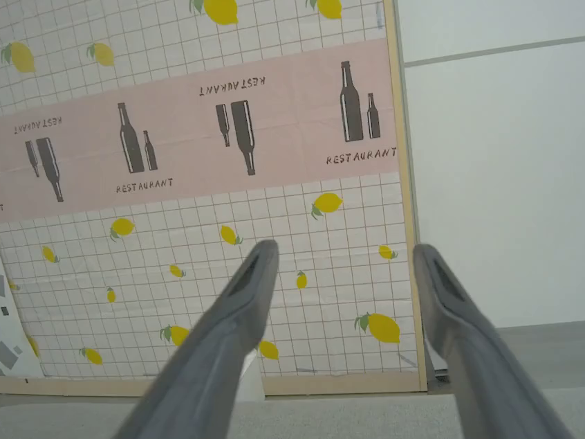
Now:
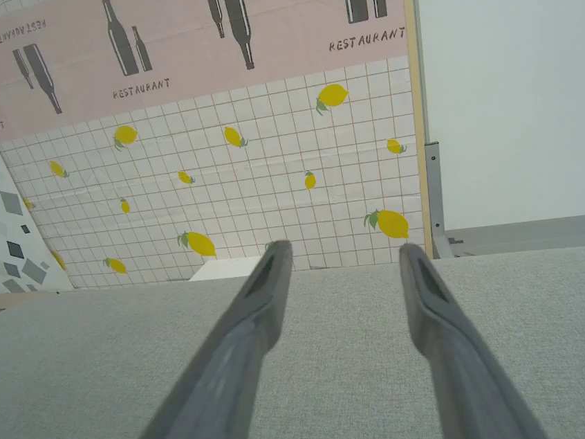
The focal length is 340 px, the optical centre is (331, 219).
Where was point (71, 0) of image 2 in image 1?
[89, 103]
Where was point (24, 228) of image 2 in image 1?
[4, 310]
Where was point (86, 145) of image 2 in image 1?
[82, 233]
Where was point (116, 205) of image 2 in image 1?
[102, 294]
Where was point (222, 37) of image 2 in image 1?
[227, 146]
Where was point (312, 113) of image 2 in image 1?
[308, 217]
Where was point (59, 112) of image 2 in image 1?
[60, 200]
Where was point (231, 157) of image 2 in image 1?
[225, 254]
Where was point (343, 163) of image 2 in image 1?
[335, 265]
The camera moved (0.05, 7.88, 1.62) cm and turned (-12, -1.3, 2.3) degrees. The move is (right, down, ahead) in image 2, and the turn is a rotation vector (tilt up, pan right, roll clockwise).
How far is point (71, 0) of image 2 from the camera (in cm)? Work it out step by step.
In image 1: (89, 103)
Lens distortion: too large to triangulate
Depth by eye ~ 82.0 cm
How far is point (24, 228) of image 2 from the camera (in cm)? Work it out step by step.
In image 1: (4, 310)
Lens distortion: too large to triangulate
Depth by eye ~ 114.7 cm
